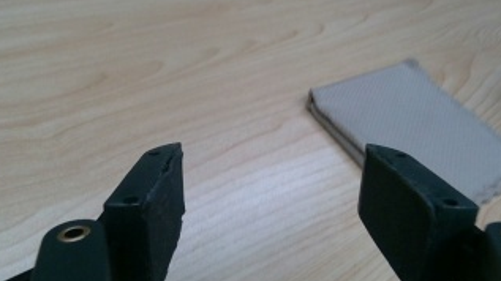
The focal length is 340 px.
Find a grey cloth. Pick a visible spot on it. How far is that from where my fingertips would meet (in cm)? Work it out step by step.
Where the fingertips would meet: pixel (269, 169), depth ≈ 11.2 cm
Grey cloth: pixel (386, 108), depth ≈ 26.3 cm
Ahead = object depth - fingertip depth = 26.3 - 11.2 = 15.1 cm
Right of the fingertips ≈ 10.4 cm
Down from the fingertips ≈ -3.9 cm
Distance = √(ahead² + right² + down²) = √(15.1² + 10.4² + (-3.9)²) = 18.7 cm
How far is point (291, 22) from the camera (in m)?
0.329
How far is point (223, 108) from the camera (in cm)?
24.1
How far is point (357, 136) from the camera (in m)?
0.233
